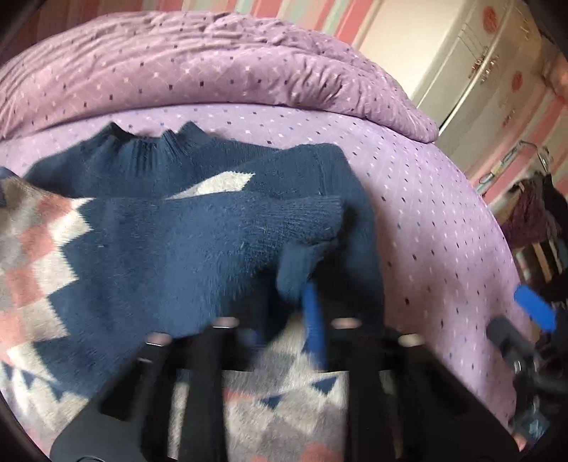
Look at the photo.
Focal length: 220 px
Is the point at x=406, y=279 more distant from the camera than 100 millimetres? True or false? true
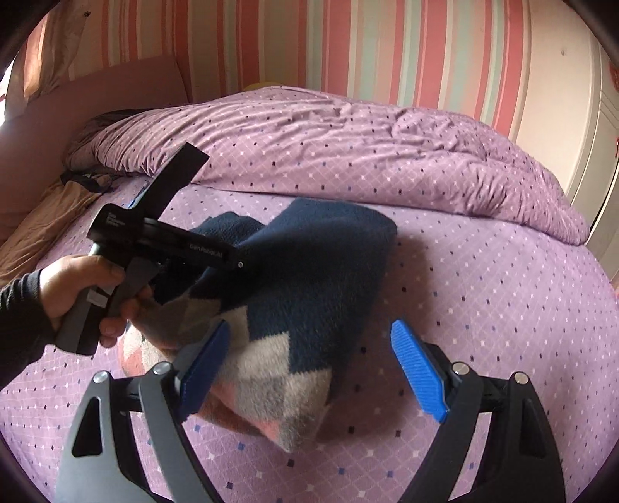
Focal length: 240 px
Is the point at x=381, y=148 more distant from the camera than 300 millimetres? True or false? true
